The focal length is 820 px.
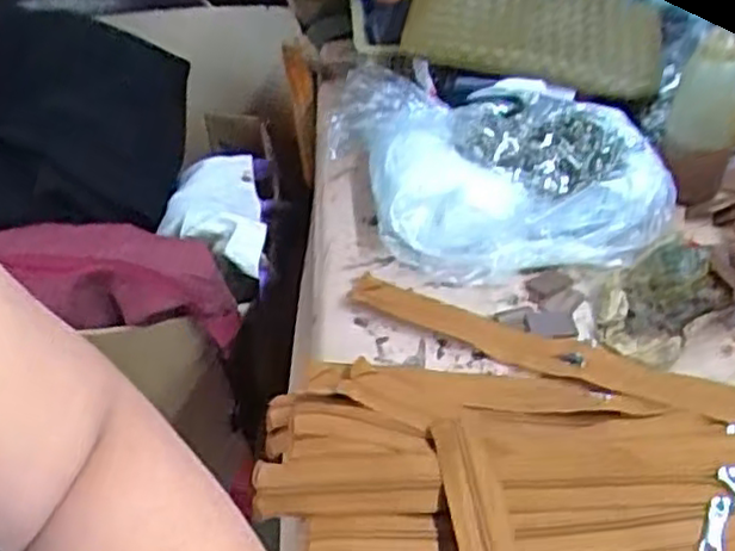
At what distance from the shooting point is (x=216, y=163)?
33.18 inches

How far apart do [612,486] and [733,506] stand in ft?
0.191

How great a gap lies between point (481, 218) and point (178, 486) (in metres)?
0.340

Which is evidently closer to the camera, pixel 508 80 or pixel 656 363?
pixel 656 363

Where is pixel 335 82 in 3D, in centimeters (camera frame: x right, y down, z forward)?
(-3.1, -19.0, 80.9)

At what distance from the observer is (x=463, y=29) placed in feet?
2.265

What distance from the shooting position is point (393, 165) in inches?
24.87

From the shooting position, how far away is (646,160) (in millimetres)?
601

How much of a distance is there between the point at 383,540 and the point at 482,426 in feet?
0.294

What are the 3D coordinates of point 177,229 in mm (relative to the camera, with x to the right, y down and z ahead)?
(-174, -42, 742)

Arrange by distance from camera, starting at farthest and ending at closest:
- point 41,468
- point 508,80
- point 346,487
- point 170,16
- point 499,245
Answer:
point 170,16 → point 508,80 → point 499,245 → point 346,487 → point 41,468

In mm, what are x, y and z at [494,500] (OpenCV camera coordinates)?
(65, 115, 423)

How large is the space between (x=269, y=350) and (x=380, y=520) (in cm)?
29.2

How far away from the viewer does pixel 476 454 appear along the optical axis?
0.439 meters

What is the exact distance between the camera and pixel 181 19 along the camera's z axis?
0.960 metres

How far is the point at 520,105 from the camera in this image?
2.033 feet

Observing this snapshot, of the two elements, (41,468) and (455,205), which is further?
(455,205)

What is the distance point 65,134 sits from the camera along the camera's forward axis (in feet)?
2.864

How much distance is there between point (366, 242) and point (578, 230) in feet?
0.485

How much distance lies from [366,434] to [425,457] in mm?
35

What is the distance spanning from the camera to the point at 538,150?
0.586 m

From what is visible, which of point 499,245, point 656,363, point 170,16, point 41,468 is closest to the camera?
point 41,468

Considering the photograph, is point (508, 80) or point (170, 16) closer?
point (508, 80)
